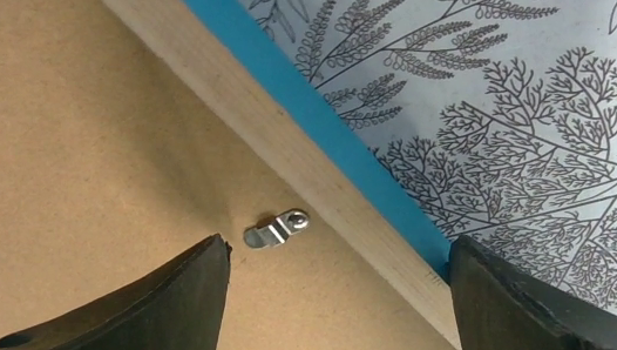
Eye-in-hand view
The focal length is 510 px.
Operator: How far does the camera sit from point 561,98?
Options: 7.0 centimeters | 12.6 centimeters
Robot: 12.6 centimeters
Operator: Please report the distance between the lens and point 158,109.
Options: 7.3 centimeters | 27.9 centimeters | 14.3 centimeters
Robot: 14.3 centimeters
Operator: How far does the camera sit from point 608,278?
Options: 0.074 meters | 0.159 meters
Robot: 0.159 meters
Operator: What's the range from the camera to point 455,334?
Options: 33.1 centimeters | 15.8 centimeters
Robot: 15.8 centimeters
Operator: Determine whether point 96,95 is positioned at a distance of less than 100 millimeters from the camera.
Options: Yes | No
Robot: No
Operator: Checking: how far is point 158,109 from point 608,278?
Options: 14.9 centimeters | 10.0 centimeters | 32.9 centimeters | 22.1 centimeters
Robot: 14.9 centimeters
